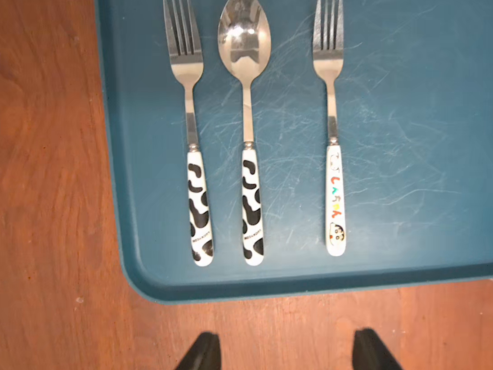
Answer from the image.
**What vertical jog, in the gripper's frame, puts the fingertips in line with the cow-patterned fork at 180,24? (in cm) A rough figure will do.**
7 cm up

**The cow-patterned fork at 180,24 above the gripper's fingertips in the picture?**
yes

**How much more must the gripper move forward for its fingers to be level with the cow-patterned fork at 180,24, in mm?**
175 mm

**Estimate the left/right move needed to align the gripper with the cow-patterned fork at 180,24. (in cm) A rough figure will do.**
8 cm to the left

